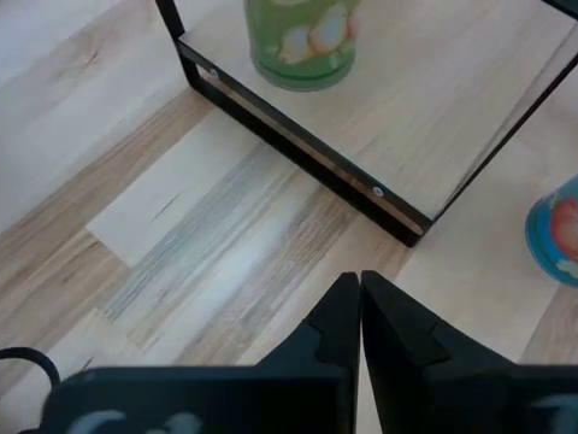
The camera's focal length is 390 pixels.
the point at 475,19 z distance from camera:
264 mm
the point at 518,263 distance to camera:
245 mm
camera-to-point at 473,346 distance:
62 mm
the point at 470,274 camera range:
244 mm
